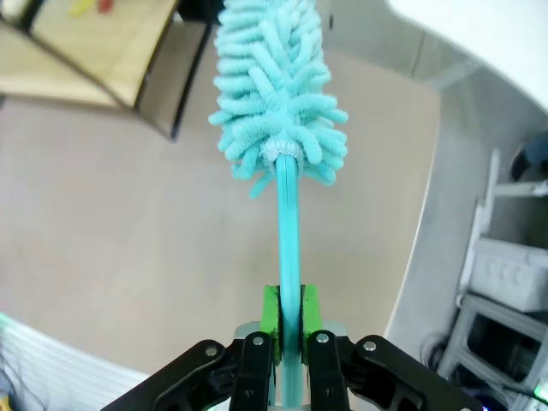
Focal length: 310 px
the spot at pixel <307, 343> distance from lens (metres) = 0.103
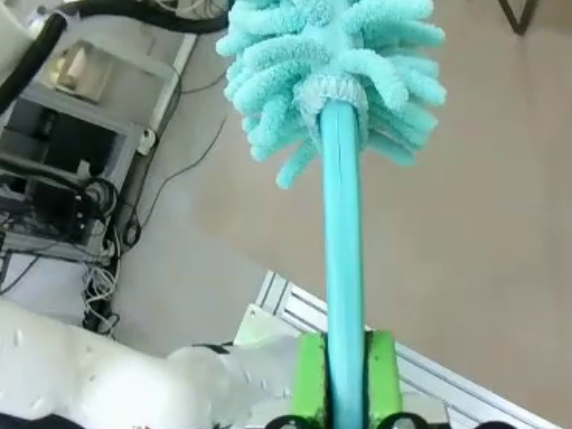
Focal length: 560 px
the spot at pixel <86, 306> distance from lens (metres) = 2.264
